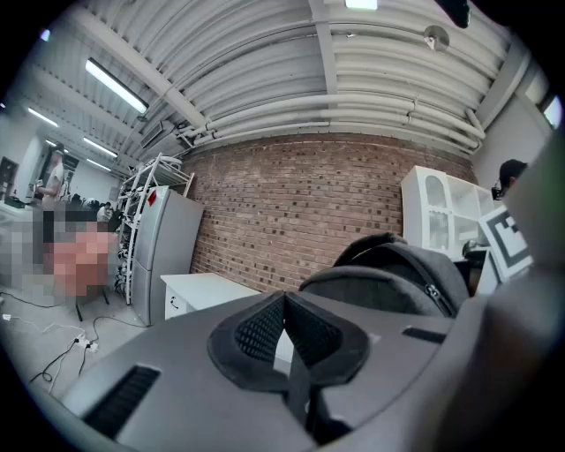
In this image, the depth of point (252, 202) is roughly 1.40 metres.
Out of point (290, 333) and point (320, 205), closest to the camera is point (290, 333).
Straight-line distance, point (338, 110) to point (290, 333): 1.67 metres.
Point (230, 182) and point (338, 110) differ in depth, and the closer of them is point (338, 110).
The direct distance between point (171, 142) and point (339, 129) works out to 2.76 metres.
